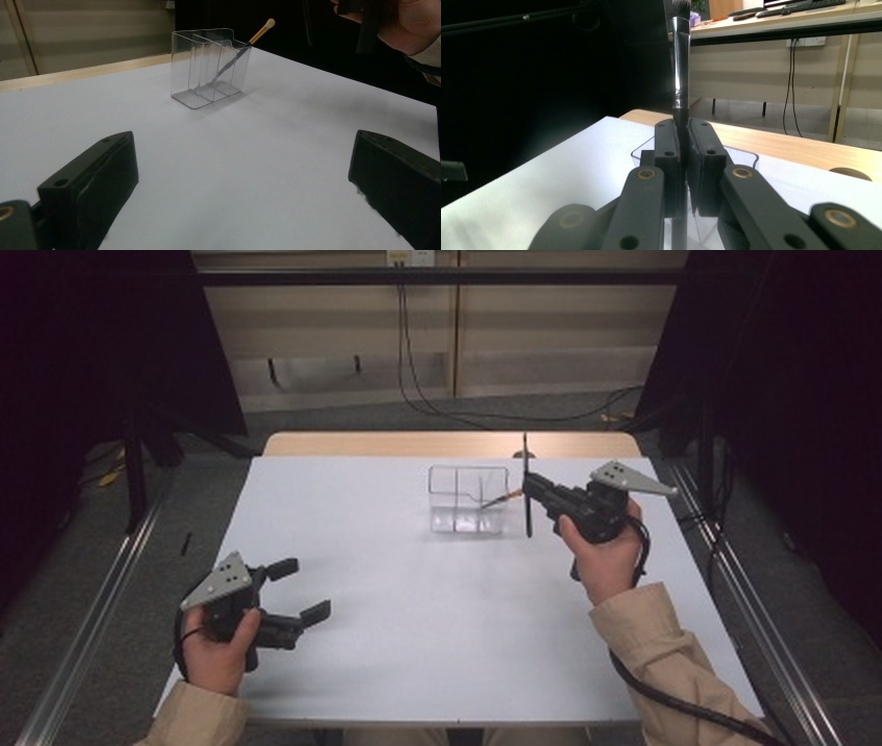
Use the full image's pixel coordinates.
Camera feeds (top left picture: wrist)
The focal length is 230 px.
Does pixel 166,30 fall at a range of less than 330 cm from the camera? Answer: Yes.
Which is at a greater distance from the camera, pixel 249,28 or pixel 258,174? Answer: Pixel 249,28.
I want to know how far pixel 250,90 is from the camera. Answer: About 44.0 cm.
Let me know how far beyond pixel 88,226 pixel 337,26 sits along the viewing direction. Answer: About 73.1 cm.
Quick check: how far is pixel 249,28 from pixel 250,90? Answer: About 75.0 cm.
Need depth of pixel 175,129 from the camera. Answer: About 29.6 cm.
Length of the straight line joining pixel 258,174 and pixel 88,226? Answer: About 20.5 cm.
